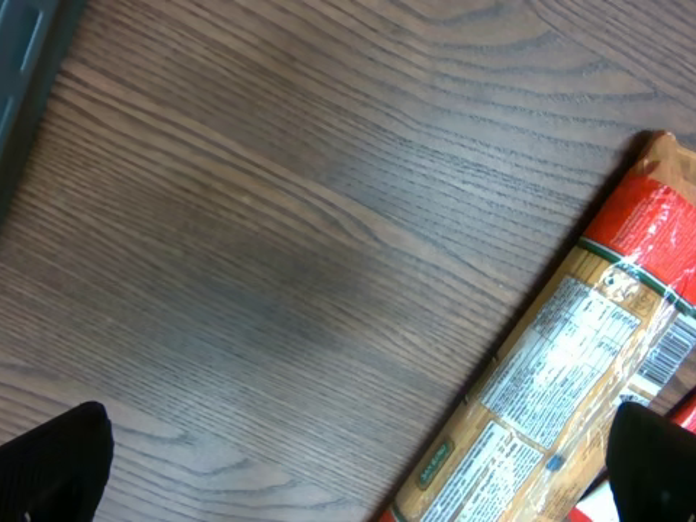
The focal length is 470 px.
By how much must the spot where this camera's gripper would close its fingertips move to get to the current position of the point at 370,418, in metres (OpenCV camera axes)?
(0.013, 0.057, 0.178)

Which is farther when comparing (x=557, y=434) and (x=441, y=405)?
(x=441, y=405)

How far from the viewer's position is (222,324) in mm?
261

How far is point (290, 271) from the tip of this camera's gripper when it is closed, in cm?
16.6

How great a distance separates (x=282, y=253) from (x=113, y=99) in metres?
0.114

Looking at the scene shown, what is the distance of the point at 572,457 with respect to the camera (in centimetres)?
24.4

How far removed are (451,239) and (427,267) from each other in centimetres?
2.0

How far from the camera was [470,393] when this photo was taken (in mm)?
259

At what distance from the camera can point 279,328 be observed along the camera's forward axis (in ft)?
0.859

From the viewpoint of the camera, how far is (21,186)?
0.800ft

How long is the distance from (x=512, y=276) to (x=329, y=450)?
0.478 ft

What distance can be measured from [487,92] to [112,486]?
308mm

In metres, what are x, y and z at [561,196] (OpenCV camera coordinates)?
(0.115, -0.035, 0.252)

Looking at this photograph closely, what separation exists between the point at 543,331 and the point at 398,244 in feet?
0.285

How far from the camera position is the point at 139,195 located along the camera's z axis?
24.6cm

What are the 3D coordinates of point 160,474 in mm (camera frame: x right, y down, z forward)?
(-111, 127, 277)

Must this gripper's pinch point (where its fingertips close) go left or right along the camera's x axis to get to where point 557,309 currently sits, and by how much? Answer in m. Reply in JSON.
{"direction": "right", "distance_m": 0.106}

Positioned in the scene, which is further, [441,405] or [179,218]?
[441,405]

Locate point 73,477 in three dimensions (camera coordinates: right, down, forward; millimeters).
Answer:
(-49, 39, 84)

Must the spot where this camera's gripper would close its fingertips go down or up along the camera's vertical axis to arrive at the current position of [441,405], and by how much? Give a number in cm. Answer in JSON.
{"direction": "down", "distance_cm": 5.0}

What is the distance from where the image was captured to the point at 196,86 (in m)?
0.237

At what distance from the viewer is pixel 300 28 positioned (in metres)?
0.233

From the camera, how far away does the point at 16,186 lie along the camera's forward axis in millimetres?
242

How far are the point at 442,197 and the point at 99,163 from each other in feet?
0.590

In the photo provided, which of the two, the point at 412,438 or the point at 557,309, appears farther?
the point at 412,438
